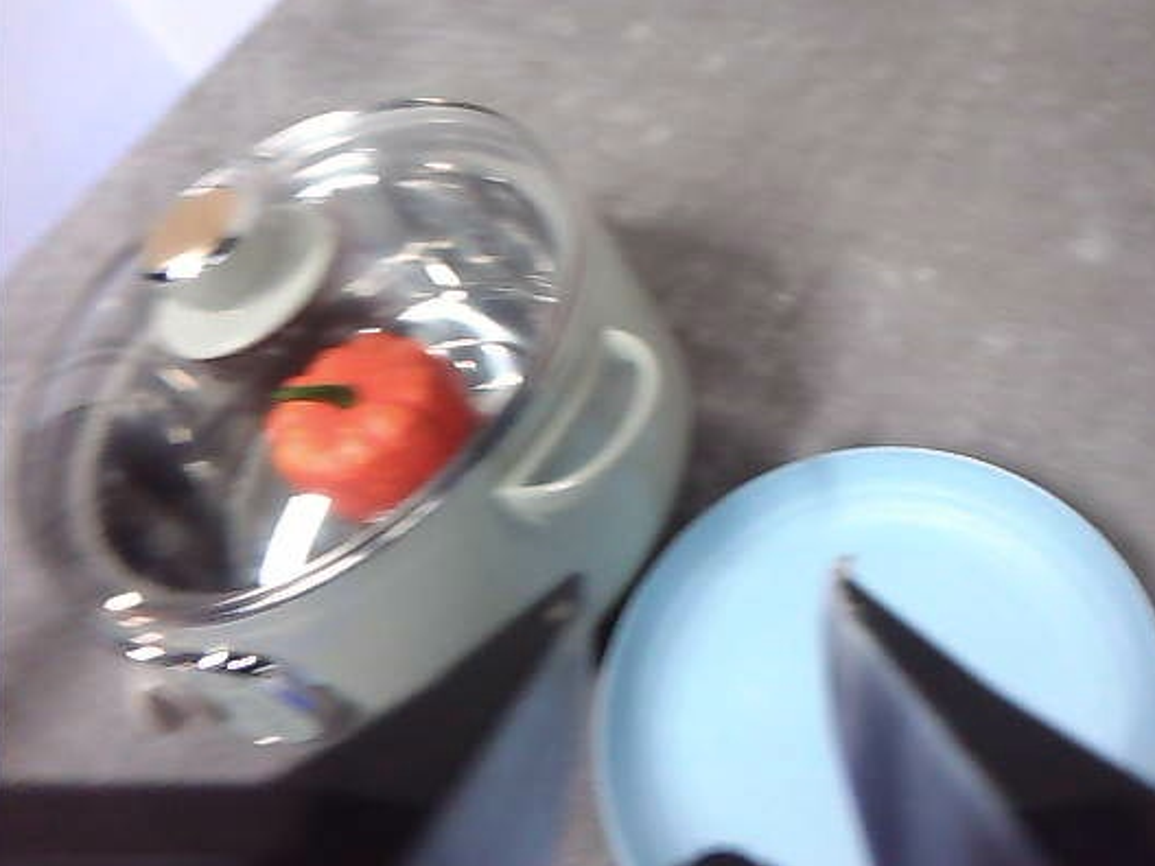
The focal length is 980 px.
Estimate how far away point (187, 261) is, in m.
0.328
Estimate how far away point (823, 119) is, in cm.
55.5
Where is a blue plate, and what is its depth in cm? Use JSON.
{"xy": [987, 582], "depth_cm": 37.3}
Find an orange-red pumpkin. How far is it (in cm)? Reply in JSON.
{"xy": [366, 420], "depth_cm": 39.0}
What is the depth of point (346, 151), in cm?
43.1
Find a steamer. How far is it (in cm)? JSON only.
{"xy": [537, 499], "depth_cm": 31.9}
